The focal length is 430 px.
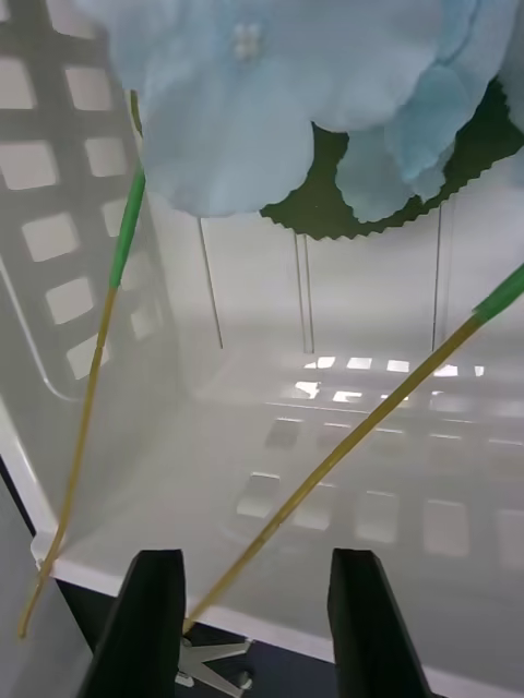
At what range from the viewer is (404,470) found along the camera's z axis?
0.627 feet

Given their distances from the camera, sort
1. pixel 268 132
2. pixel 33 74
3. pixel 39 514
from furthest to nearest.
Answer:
pixel 39 514, pixel 33 74, pixel 268 132

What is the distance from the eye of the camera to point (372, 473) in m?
0.19

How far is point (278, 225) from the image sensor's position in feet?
0.64

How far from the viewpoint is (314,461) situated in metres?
0.20

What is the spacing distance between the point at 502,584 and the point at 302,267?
146mm

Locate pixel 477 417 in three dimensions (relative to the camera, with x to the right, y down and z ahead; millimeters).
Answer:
(103, 32, 201)

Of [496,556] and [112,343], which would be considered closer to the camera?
[496,556]

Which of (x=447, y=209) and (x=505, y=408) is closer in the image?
(x=447, y=209)

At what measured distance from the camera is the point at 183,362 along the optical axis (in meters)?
0.25

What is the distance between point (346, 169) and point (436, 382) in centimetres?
12.3

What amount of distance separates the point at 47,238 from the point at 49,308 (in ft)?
0.09

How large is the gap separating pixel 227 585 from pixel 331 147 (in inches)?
6.58

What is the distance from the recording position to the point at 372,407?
219mm

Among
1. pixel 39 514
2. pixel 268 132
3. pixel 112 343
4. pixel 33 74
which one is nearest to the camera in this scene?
pixel 268 132

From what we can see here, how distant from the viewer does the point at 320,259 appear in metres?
0.20

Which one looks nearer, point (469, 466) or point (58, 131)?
point (58, 131)

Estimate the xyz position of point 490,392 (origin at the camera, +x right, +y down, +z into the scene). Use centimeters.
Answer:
(10.6, 2.0, 19.6)

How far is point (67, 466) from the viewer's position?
0.18 meters

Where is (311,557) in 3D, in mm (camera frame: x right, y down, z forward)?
(20, 80, 163)

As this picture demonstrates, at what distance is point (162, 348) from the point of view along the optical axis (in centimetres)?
23.0

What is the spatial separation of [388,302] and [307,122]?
115 millimetres

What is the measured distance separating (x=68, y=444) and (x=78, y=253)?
0.08m
